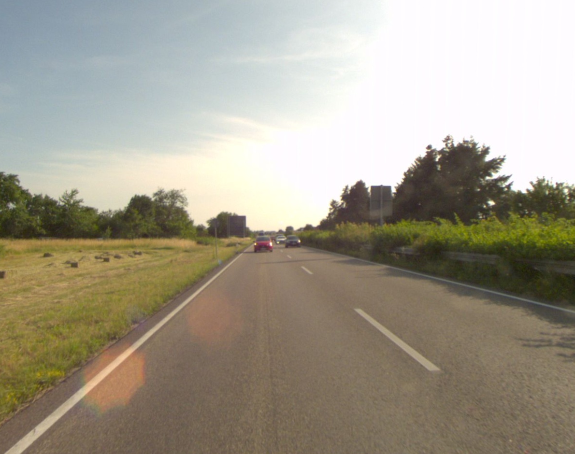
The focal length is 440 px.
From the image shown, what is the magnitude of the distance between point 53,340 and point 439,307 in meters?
7.52

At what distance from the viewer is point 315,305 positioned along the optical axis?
1014cm

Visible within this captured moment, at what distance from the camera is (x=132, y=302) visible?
11.0 metres

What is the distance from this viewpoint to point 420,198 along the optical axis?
7508cm

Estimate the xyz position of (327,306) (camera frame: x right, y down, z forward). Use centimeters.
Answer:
(85, 179, 988)

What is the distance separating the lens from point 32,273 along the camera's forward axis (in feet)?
77.2

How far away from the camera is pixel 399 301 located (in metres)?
10.5

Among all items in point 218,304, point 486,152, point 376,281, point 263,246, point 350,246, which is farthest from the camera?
point 486,152

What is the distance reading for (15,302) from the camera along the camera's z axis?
44.1ft

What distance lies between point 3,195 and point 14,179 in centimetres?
350

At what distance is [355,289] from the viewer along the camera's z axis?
12.7 m

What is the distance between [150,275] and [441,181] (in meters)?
54.0

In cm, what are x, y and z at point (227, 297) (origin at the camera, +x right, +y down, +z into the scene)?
(-167, 190, 1175)

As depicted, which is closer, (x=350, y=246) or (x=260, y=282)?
(x=260, y=282)

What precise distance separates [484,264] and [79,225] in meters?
68.0

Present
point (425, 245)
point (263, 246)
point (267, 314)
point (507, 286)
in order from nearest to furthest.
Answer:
1. point (267, 314)
2. point (507, 286)
3. point (425, 245)
4. point (263, 246)

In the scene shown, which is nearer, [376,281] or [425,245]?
[376,281]

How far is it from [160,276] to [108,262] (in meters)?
14.5

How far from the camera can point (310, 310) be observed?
9455 mm

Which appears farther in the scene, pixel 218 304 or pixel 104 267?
pixel 104 267

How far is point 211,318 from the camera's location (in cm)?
870

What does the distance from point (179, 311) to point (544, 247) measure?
8496 millimetres

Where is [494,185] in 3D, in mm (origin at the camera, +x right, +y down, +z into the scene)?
(28266, -5625, 63059)
